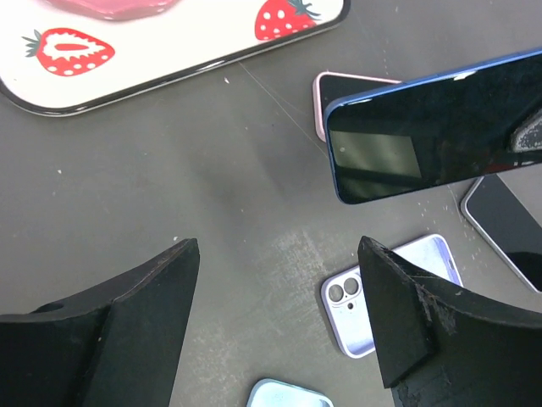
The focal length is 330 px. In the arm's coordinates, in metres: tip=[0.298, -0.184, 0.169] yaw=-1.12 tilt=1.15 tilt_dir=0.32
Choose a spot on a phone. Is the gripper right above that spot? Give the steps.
Phone: at (330, 85)
Where the gripper would land: (230, 268)
Gap right in the picture ~ 0.094 m
Gap up in the picture ~ 0.188 m
Picture right, in the arm's axes = (cos(yaw), sin(yaw)) = (cos(-1.12), sin(-1.12)) = (0.436, -0.900)
Picture up, in the arm's axes = (-sin(yaw), cos(yaw)) = (0.900, 0.436)
Move = gap right * picture right + gap up * picture up = 0.094 * (0.436, -0.900) + 0.188 * (0.900, 0.436) = (0.210, -0.003) m
New position = tip + move = (0.298, -0.184) + (0.210, -0.003) = (0.508, -0.187) m
Length of the move = sqrt(0.210**2 + (-0.003)**2) = 0.210 m
Lined up (within 0.02 m)? 0.210 >= 0.02, so no
